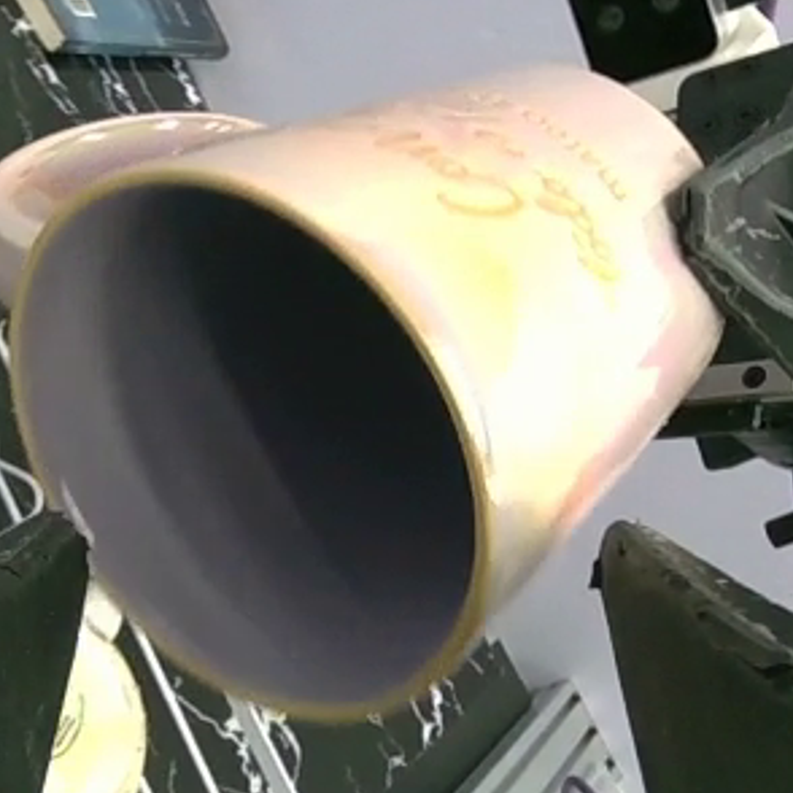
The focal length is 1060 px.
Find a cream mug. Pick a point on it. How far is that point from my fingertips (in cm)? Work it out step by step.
Where the fingertips would meet: at (346, 546), depth ≈ 14.9 cm
Cream mug: at (341, 360), depth ≈ 21.0 cm
Forward = object depth − fingertip depth = 21.0 − 14.9 = 6.1 cm
Right of the fingertips ≈ -0.2 cm
Down from the fingertips ≈ -2.9 cm
Distance = √(forward² + right² + down²) = √(6.1² + (-0.2)² + (-2.9)²) = 6.8 cm
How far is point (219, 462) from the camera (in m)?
0.18
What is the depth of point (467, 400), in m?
0.12
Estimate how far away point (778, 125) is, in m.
0.22
